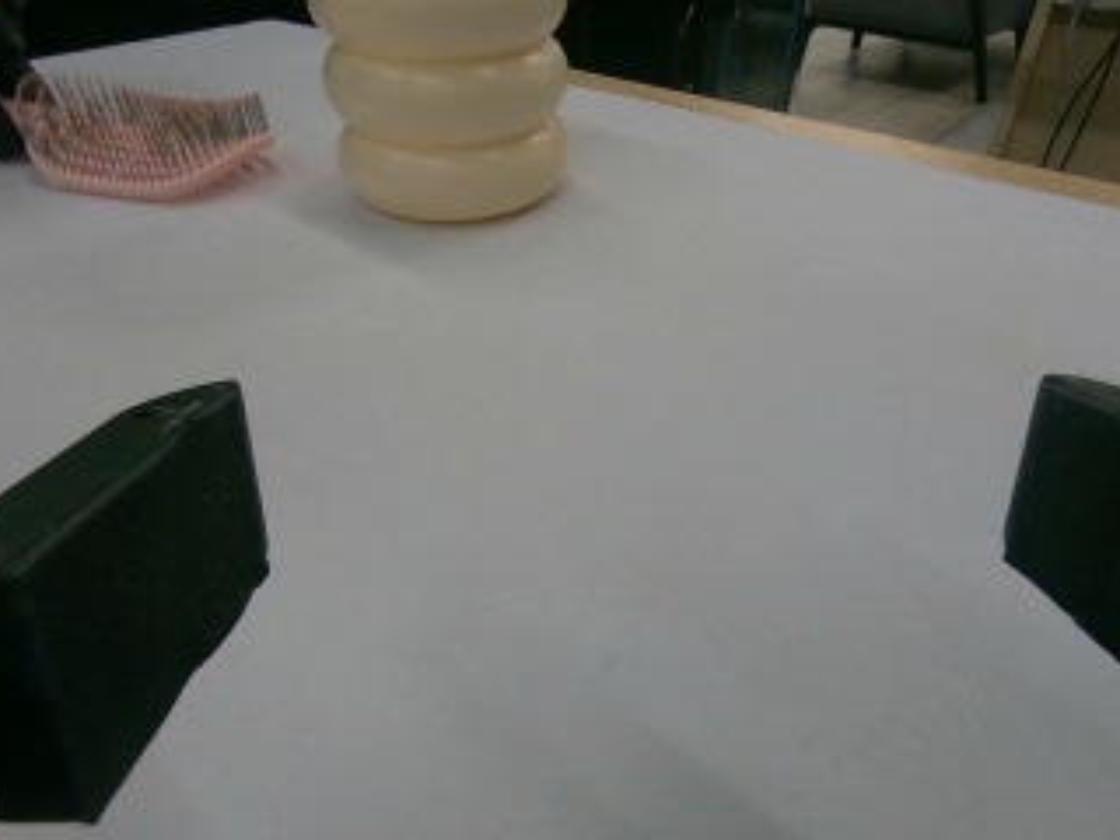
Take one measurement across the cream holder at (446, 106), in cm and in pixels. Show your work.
Real span ≈ 8.8 cm
Edge pixels: (337, 112), (554, 112)
Span in pixels = 554 − 337 = 217 px
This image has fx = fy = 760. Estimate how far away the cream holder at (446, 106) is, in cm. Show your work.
Distance = focal length × real span / span in pixels = 760 × 8.8 / 217 = 30.8 cm
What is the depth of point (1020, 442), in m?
0.211
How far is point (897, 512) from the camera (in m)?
0.189
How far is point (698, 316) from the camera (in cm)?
26.6
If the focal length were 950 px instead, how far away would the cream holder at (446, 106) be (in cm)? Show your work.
Distance = focal length × real span / span in pixels = 950 × 8.8 / 217 = 38.5 cm
